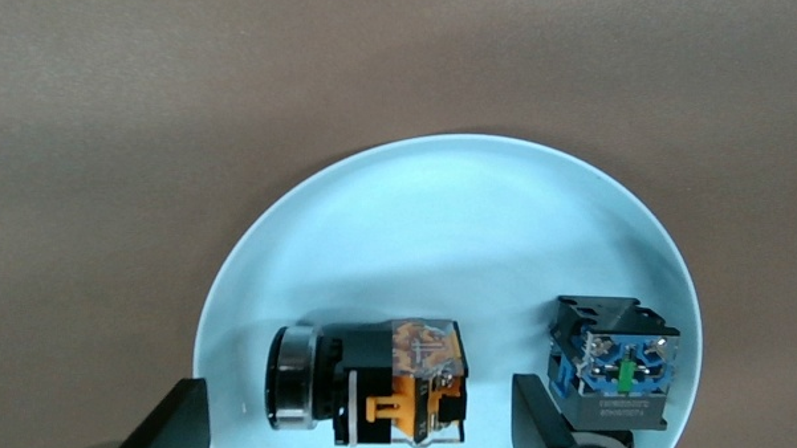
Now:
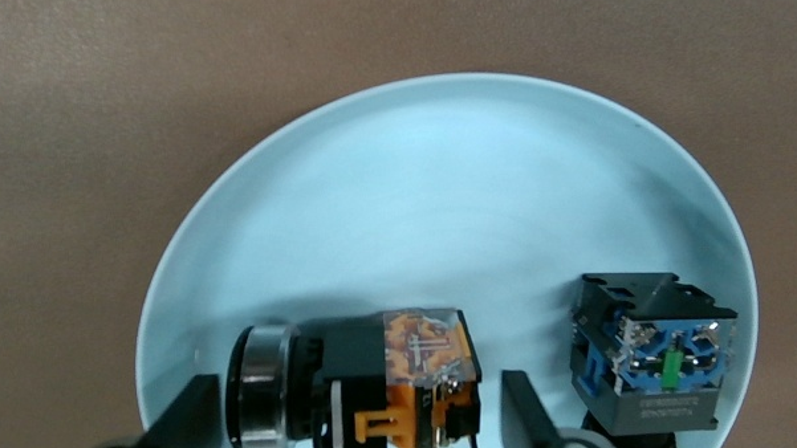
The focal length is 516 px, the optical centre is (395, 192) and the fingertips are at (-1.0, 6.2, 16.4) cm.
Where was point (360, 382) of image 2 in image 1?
[372, 373]
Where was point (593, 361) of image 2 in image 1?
[564, 368]
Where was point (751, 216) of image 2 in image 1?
[702, 253]
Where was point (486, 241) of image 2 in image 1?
[477, 265]
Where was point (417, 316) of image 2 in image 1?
[419, 324]
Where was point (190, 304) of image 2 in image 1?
[238, 308]
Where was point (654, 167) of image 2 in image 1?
[617, 211]
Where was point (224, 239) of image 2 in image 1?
[268, 256]
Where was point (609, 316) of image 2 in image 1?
[576, 330]
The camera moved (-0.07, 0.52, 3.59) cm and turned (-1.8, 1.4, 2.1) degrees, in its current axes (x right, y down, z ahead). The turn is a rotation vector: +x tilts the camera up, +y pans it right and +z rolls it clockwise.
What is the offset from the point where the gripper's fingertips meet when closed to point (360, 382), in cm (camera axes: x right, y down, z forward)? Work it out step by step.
Match in image 1: (372, 373)
Lens distortion: small
Corrected for the turn = (372, 373) rotated by (1.8, -1.4, -2.1) degrees = (366, 356)
Disparity in y = 356 − 382 = -26 px
Pixels from centre = 356 − 192 = 164 px
Depth = (focal length × move down − pixels from centre × move ahead) ÷ disparity = (516 × 0.52 − 164 × 3.59) ÷ (-26) = (268.32 − 588.76) ÷ (-26) = -320.44 ÷ (-26) = 12.3 cm
Right of the camera = (x − centre x) × depth ÷ focal length = (360 − 395) × 12.3 ÷ 516 = -0.8 cm
Down from the camera = (y − centre y) × depth ÷ focal length = (382 − 192) × 12.3 ÷ 516 = 4.5 cm
Offset = (right, down, depth) − fingertips = (-0.8, 4.5, 12.3) − (-1.0, 6.2, 16.4) = (0.2, -1.7, -4.1) cm
Would closing now pinch that exact spot? no
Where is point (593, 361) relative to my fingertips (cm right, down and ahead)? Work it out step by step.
Match in image 1: (564, 368)
Lens distortion: small
Corrected for the turn = (564, 368) rotated by (1.8, -1.4, -2.1) degrees = (554, 343)
Disparity in x = 554 − 593 = -39 px
Pixels from centre = 554 − 395 = 159 px
Depth = (focal length × move right − pixels from centre × move ahead) ÷ disparity = (516 × (-0.07) − 159 × 3.59) ÷ (-39) = (-36.12 − 570.81) ÷ (-39) = -606.93 ÷ (-39) = 15.6 cm
Right of the camera = (x − centre x) × depth ÷ focal length = (593 − 395) × 15.6 ÷ 516 = 6.0 cm
Down from the camera = (y − centre y) × depth ÷ focal length = (361 − 192) × 15.6 ÷ 516 = 5.1 cm
Offset = (right, down, depth) − fingertips = (6.0, 5.1, 15.6) − (-1.0, 6.2, 16.4) = (7.0, -1.1, -0.8) cm
Would closing now pinch that exact spot? no
